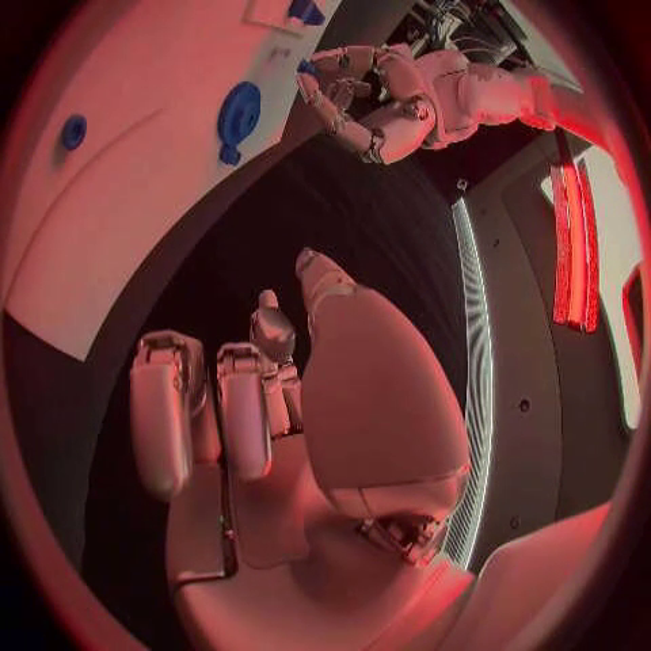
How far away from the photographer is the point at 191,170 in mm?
133

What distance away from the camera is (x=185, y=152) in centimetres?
11.0

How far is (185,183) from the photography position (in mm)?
135

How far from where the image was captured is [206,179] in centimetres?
16.5

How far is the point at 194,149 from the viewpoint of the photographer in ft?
0.390

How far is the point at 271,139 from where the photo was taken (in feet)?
0.809

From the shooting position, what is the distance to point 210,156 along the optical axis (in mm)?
147
